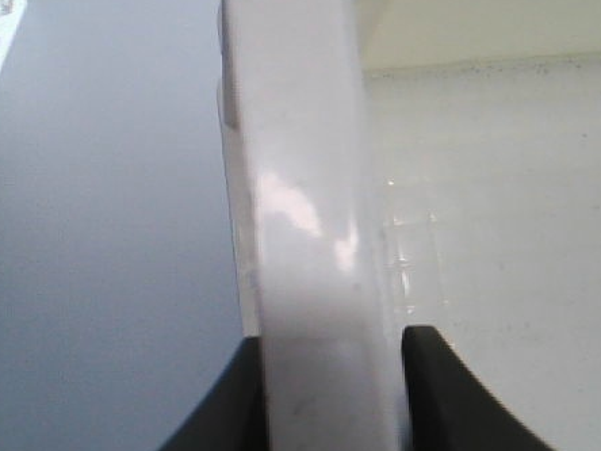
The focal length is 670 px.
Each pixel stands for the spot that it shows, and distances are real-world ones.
* **measured distance the point at (50, 119) to the point at (35, 270):** 30 cm
* **the point at (35, 270) camera distance:** 114 cm
* **d(the point at (452, 130), the point at (473, 427)):** 22 cm
* **the point at (473, 427) camera distance:** 9 cm
* **the point at (50, 119) depth:** 127 cm
* **distance camera to the point at (496, 102):** 29 cm
* **closest to lens, the point at (452, 130) or the point at (251, 194):** the point at (251, 194)
* **dist the point at (496, 102) to the point at (270, 197):** 24 cm
